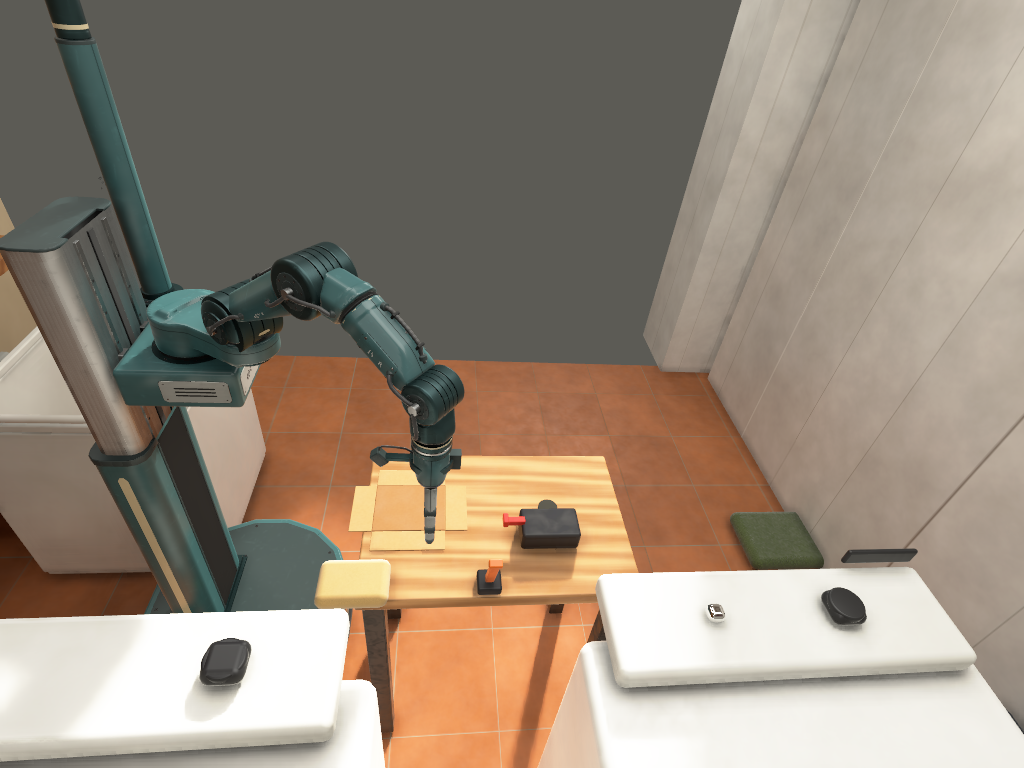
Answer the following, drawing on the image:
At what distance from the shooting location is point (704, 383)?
298.1 cm

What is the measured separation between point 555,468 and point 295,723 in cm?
82.7

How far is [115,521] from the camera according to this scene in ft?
5.454

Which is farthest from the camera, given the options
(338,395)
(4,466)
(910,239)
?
(338,395)

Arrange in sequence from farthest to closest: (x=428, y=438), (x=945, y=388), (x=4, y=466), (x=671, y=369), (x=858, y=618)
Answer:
1. (x=671, y=369)
2. (x=945, y=388)
3. (x=4, y=466)
4. (x=858, y=618)
5. (x=428, y=438)

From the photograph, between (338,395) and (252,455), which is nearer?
(252,455)

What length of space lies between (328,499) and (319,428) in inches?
15.93

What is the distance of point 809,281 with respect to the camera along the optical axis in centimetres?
220.6

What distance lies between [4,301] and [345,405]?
132.5 centimetres

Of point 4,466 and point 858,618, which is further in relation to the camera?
point 4,466

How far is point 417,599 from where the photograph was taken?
44.05 inches

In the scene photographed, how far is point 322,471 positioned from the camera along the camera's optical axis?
2250mm

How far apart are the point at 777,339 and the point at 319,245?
2.157 m

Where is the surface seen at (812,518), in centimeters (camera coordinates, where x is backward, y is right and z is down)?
(-215.8, 115.8, 51.8)

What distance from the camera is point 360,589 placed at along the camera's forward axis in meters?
1.084

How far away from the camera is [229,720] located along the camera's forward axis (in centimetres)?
74.4

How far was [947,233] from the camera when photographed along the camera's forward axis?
1611 mm

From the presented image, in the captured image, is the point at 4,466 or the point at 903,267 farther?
the point at 903,267

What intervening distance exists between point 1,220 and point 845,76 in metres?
3.193

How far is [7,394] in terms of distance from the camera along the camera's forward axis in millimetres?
1597

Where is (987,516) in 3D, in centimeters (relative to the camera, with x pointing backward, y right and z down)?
(-147.6, 125.3, 34.9)

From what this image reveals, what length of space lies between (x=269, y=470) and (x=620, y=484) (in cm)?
142.8

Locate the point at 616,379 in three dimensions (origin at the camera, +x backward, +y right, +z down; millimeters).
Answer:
(-2930, 546, -24)
